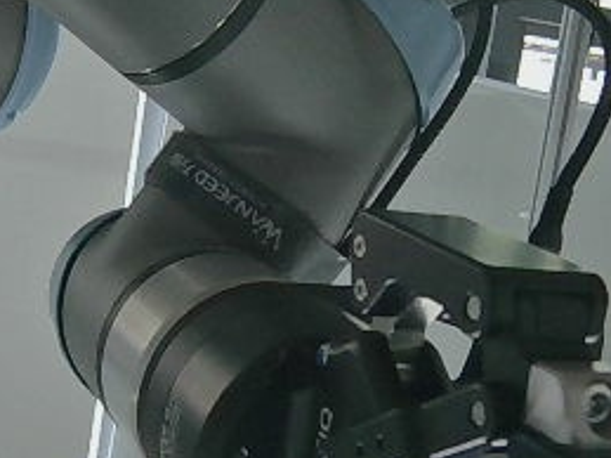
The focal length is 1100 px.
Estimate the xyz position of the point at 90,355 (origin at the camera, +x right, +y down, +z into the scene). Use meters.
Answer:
(-0.076, 0.045, 0.389)

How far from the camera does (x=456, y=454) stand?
25.5 cm

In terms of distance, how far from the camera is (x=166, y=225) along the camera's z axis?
0.407m

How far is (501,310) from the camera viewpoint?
261 mm

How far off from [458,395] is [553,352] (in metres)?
0.024

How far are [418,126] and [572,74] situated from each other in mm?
1009

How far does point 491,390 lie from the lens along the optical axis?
25.4cm

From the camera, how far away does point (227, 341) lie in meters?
0.330

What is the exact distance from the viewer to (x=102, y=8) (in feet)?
1.258

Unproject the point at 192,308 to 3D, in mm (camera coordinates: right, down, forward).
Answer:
(-37, 25, 353)

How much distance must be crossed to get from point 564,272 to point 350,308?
8.7 cm

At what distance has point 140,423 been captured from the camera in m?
0.350

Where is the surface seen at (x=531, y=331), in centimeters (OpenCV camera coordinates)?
(5.4, 2.4, 26.2)

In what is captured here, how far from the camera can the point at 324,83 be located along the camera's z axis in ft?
1.365

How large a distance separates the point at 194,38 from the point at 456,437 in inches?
7.68

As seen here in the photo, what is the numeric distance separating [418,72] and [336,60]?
0.131 ft

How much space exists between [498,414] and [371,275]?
0.087 meters

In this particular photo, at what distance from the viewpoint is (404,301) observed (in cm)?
31.5
